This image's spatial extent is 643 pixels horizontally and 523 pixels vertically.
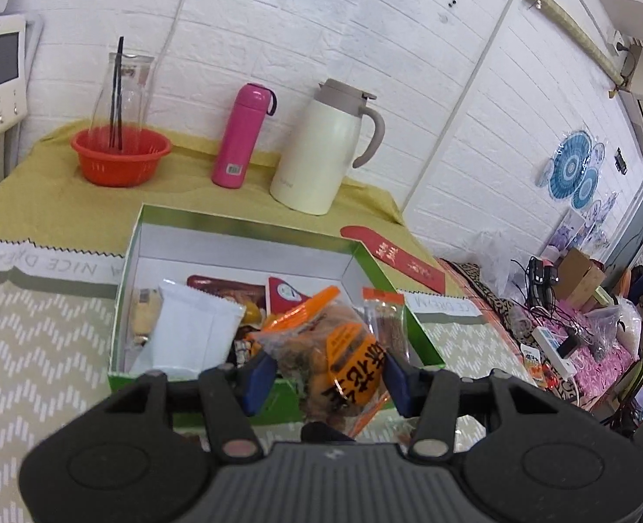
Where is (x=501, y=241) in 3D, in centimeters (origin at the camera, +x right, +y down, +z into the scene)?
(62.3, -7.6, 101.0)

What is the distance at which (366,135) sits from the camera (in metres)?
0.70

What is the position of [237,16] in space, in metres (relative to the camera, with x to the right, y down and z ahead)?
(-0.160, -0.453, 0.462)

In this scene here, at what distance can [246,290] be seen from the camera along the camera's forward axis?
1.106 feet

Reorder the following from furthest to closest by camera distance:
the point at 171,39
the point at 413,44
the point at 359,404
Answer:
the point at 413,44, the point at 171,39, the point at 359,404

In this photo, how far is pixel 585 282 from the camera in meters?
1.16

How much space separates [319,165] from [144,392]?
1.798ft

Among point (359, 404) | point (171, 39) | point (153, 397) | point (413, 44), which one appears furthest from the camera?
point (413, 44)

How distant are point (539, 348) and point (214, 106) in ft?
3.30

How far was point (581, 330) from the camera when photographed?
3.114ft

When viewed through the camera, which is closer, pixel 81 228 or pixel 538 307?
pixel 81 228

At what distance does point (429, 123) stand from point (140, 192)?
65.5 centimetres

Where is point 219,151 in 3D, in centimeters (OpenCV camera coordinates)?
(-19.2, -20.6, 56.5)

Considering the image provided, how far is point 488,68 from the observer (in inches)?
25.63

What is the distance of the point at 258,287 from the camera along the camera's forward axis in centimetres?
34.9

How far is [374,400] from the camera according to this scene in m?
0.14

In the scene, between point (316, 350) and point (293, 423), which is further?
point (293, 423)

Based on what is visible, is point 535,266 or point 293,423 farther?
point 535,266

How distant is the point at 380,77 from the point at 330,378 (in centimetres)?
67.5

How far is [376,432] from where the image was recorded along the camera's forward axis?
26.6 cm

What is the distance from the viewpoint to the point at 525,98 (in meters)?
0.73

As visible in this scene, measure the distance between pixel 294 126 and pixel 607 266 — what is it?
7.755ft

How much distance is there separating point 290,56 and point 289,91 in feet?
0.24
